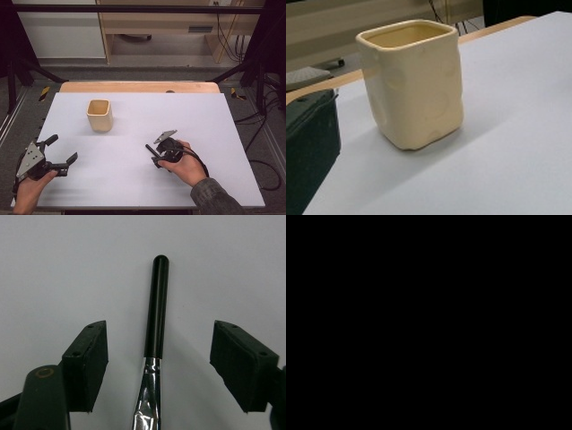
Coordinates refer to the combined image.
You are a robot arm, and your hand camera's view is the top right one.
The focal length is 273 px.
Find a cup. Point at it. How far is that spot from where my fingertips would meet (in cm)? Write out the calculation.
Where the fingertips would meet: at (464, 99), depth: about 11.4 cm
Cup: at (414, 82), depth: about 23.7 cm
Ahead = object depth - fingertip depth = 23.7 - 11.4 = 12.3 cm
Right of the fingertips: about -3.2 cm
Down from the fingertips: about -0.7 cm
Straight-line distance = sqrt(ahead^2 + right^2 + down^2) = sqrt(12.3^2 + (-3.2)^2 + (-0.7)^2) = 12.7 cm
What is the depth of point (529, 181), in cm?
22.4
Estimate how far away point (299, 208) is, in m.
0.068
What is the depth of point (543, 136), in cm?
27.4
